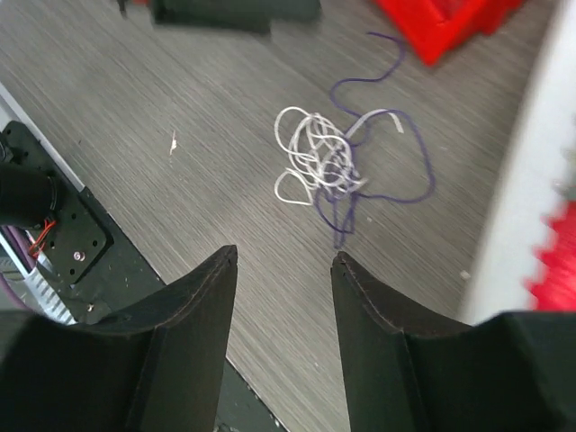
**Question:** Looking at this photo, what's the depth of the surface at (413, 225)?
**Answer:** It's about 0.269 m away.

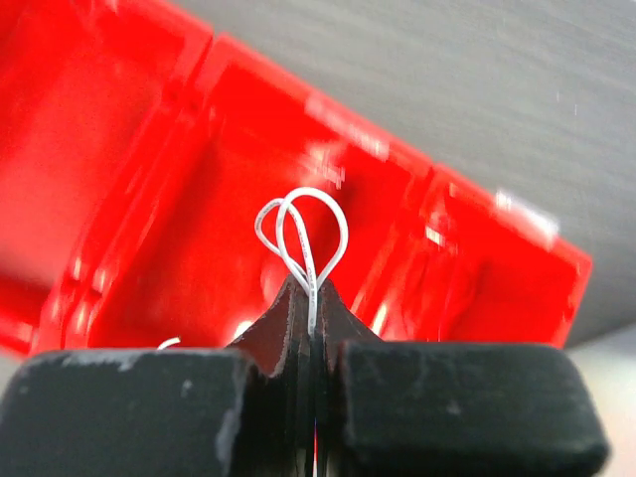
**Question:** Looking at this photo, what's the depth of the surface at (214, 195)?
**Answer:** It's about 0.245 m away.

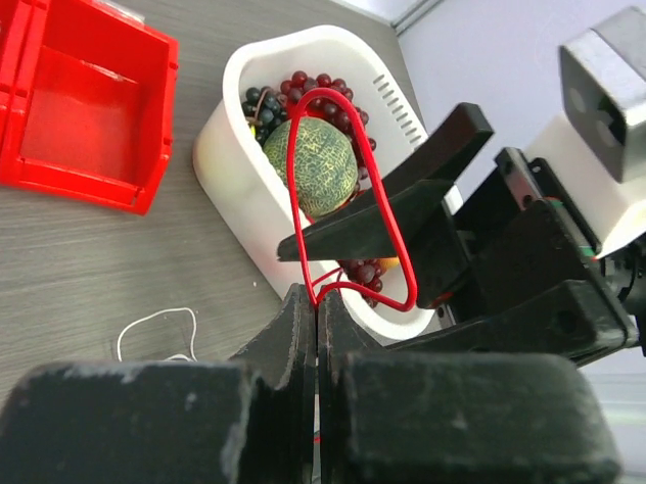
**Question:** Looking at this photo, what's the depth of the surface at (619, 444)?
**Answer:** It's about 0.683 m away.

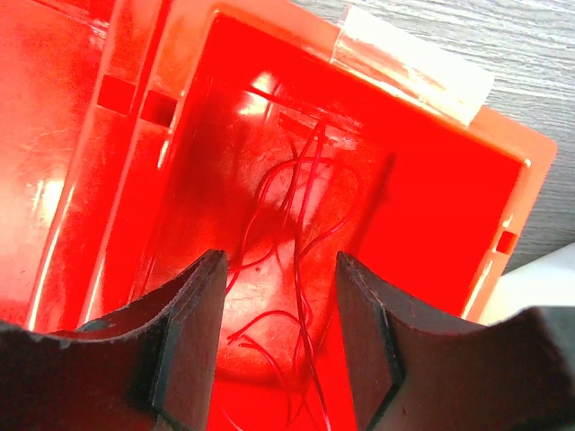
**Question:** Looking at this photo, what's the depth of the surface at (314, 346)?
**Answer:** It's about 0.193 m away.

